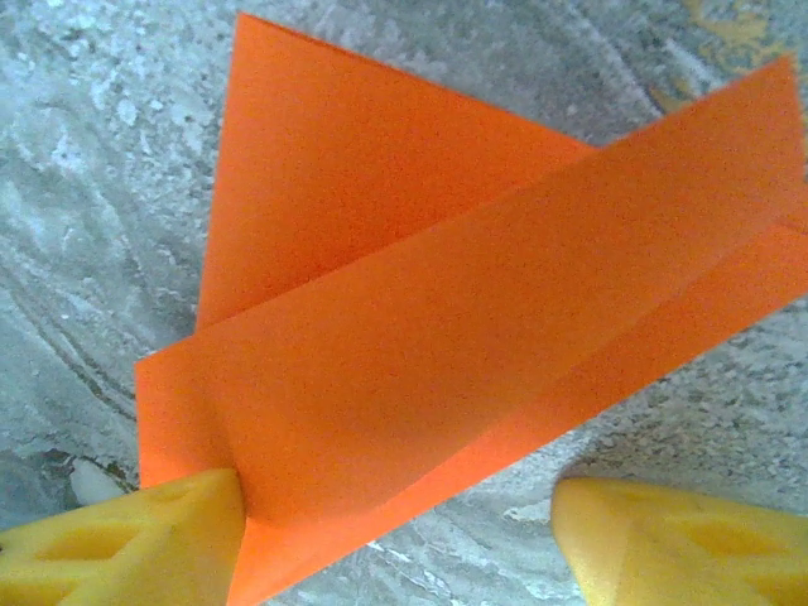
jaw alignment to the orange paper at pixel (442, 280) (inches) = right: 0, then up: 2
